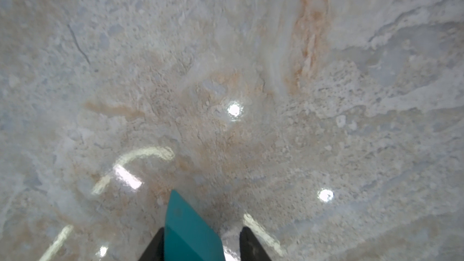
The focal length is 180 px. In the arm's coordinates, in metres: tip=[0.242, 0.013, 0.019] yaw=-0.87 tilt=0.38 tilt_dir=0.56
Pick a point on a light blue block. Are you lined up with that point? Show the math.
Light blue block: pixel (193, 250)
Going straight down, the gripper lands at: (205, 233)
Error right in the image ≈ -0.006 m
Error up in the image ≈ 0.008 m (as if seen from straight overhead; perspective puts the point's pixel below the landing spot)
Image right, in the arm's axes = (cos(yaw), sin(yaw)) = (cos(-0.87), sin(-0.87)) = (0.645, -0.764)
Image up, in the arm's axes = (-sin(yaw), cos(yaw)) = (0.764, 0.645)
Move = error right × image right + error up × image up = -0.006 × (0.645, -0.764) + 0.008 × (0.764, 0.645) = (0.002, 0.010) m
New position = tip + move = (0.242, 0.013) + (0.002, 0.010) = (0.244, 0.023) m
Length of the move = √(0.002² + 0.010²) = 0.010 m
Lined up (within 0.02 m)? 0.010 < 0.02, so yes
